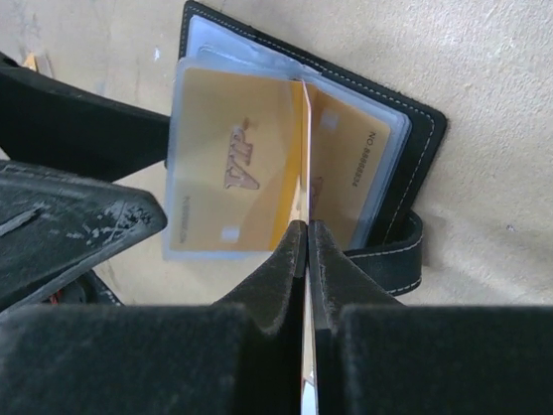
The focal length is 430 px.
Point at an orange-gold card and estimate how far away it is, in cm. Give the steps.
Pixel: (237, 162)
Opposite edges: (234, 255), (245, 75)
Size in the image = sqrt((245 - 234)^2 + (255 - 75)^2) = 180 px
Actual size ≈ 8.2 cm
Depth = focal length * actual size / size in the image = 430 * 8.2 / 180 = 19.6 cm
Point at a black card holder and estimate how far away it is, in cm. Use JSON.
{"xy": [386, 258], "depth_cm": 14.9}
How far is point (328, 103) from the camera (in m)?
0.178
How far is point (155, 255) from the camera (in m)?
0.319
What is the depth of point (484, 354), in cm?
3.2
